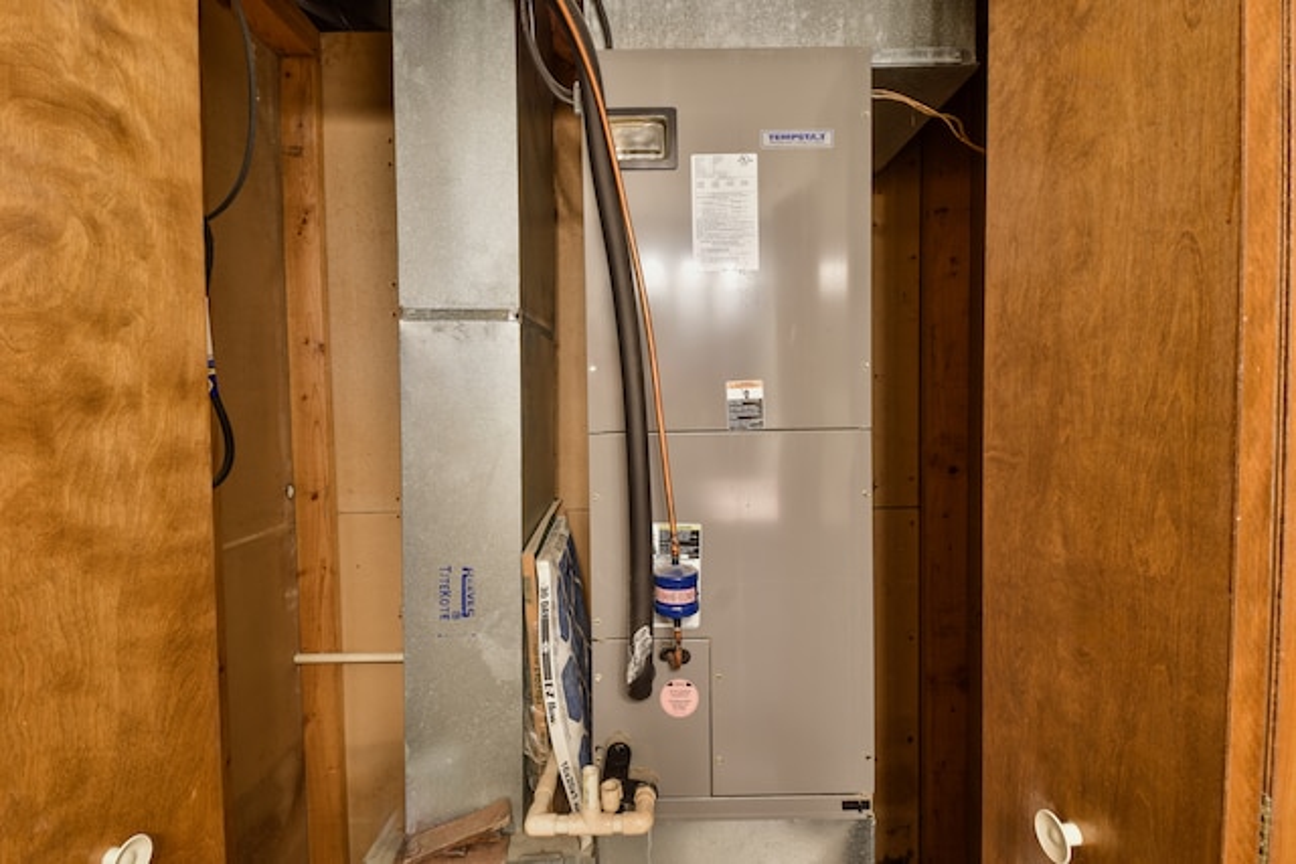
Can u tell how long the brand logo text on unit located at (796,138) is

The true length of the brand logo text on unit located at (796,138), not its pixel size, is 11.3 cm.

Would you mind estimating how wide the metal air handler located at (750,432) is?

The estimated width of the metal air handler located at (750,432) is 46.6 cm.

How much jaw opening does the white warning label on furnace located at (725,213) require?

The estimated width of the white warning label on furnace located at (725,213) is 10.7 cm.

How long is it, the white pvc pipe located at (590,810)?

The true length of the white pvc pipe located at (590,810), not its pixel size, is 18.4 cm.

Where along the depth axis is the brand logo text on unit located at (796,138), counting from the camera?

Relative to the camera, the brand logo text on unit located at (796,138) sits at a depth of 111.7 cm.

The white warning label on furnace located at (725,213) is how far from the camera?

By my estimate, the white warning label on furnace located at (725,213) is 112.4 cm from the camera.

